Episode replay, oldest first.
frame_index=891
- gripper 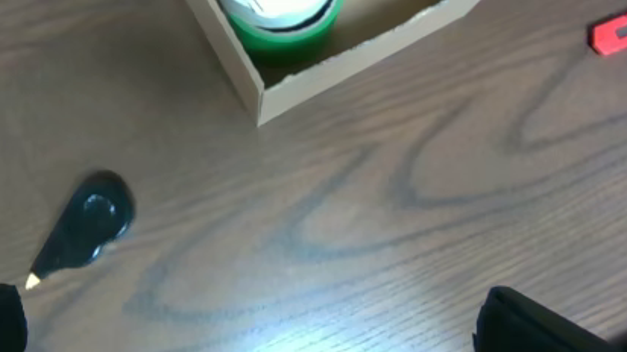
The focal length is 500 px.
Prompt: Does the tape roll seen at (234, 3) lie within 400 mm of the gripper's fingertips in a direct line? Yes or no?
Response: yes

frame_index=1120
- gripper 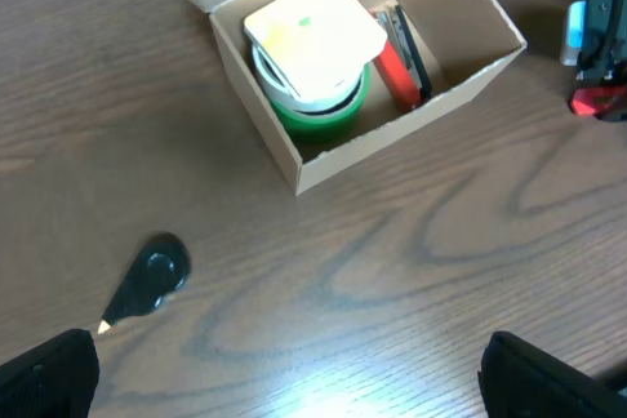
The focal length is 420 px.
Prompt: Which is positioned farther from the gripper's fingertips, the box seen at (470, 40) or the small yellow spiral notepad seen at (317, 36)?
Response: the box

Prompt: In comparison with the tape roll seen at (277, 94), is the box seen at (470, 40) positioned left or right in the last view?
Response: right

